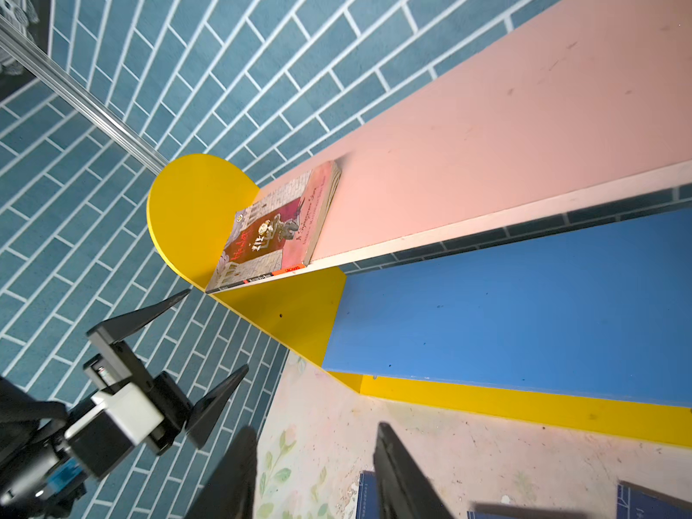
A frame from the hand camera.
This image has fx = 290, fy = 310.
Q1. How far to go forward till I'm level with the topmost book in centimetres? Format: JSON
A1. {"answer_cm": 25.5}

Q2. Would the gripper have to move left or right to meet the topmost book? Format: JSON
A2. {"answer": "left"}

